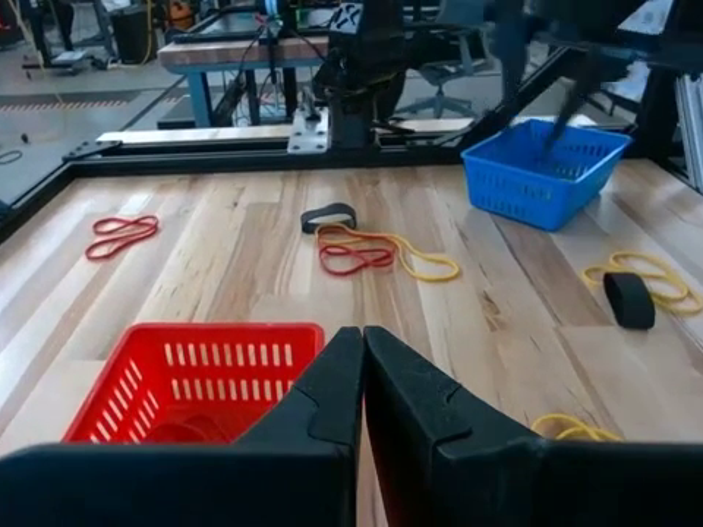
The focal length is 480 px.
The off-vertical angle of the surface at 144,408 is 13 degrees.
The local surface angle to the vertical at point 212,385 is 10 degrees.
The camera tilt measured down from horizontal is 34 degrees.
